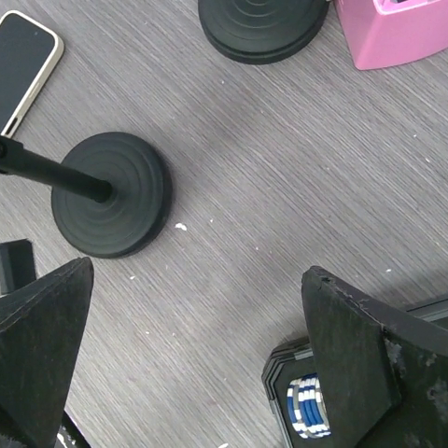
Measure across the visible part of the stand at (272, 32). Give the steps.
Physical size ≈ 9.5 cm
Edge pixels: (204, 32), (317, 32)
Apparent size = 317 - 204 = 113 px
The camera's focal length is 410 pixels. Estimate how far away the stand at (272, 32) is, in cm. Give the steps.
Depth = focal length * physical size / apparent size = 410 * 9.5 / 113 = 34.5 cm
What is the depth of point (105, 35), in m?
0.384
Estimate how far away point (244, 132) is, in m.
0.348
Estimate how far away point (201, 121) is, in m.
0.357
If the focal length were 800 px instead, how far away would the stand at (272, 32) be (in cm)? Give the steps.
Depth = focal length * physical size / apparent size = 800 * 9.5 / 113 = 67.3 cm
